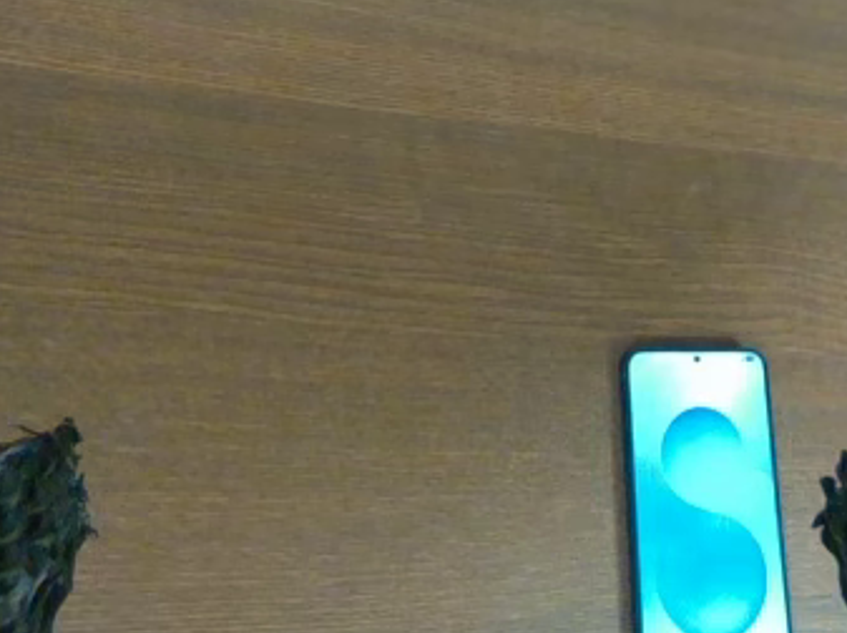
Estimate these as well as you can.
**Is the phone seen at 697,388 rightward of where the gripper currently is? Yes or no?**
yes

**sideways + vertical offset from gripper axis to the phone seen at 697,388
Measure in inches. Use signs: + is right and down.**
4.3, 7.1

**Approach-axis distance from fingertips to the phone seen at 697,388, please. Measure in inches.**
9.5

